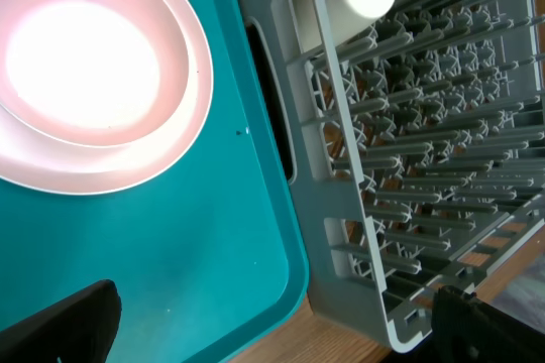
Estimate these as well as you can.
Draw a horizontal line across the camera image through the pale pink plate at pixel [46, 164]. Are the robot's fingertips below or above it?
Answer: below
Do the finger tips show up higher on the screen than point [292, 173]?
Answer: no
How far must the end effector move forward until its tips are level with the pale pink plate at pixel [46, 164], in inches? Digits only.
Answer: 5.4
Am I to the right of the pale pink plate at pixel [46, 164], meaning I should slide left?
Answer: yes
